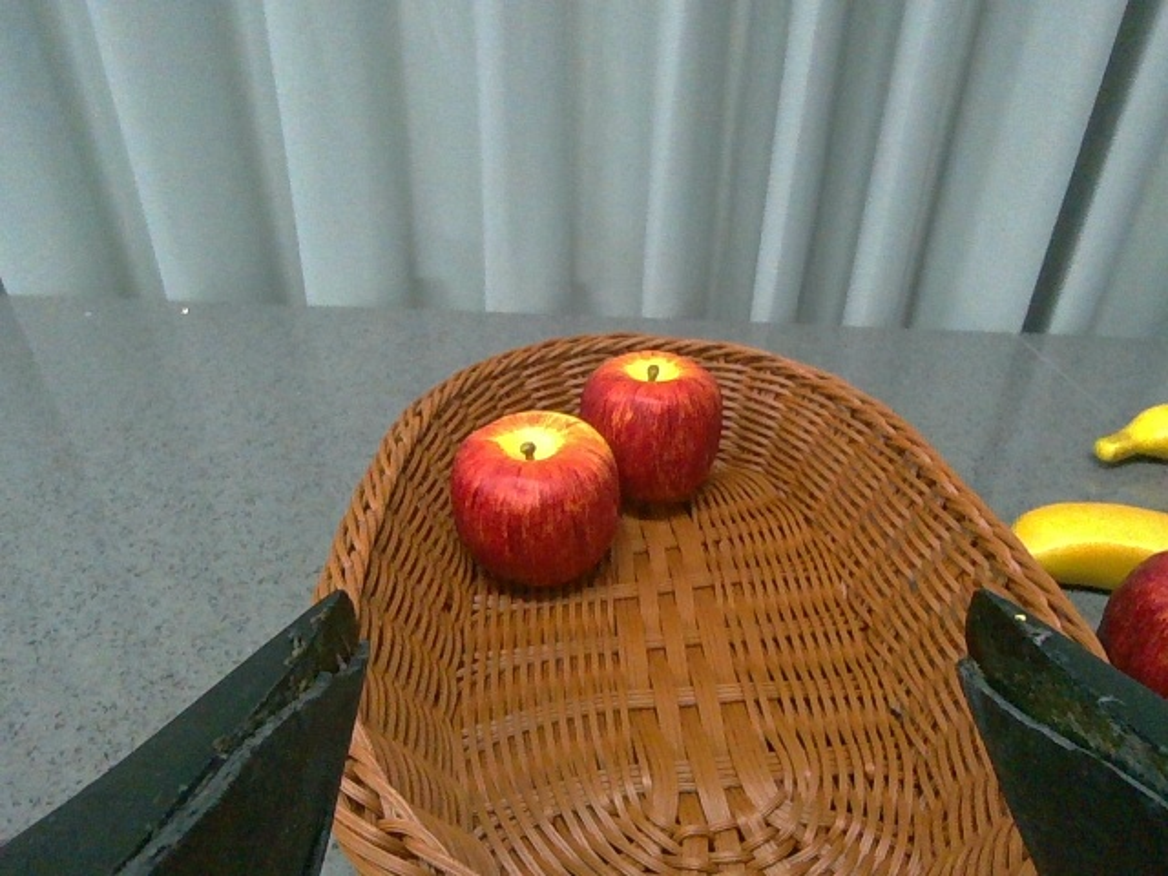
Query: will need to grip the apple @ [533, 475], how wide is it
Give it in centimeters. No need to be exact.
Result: 7 cm
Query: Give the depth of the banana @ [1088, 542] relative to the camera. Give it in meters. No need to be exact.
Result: 0.33 m
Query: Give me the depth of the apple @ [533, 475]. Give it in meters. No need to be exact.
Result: 0.28 m
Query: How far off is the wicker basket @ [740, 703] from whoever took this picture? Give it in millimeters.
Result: 263 mm
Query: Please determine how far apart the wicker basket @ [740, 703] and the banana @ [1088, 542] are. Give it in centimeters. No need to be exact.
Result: 19 cm
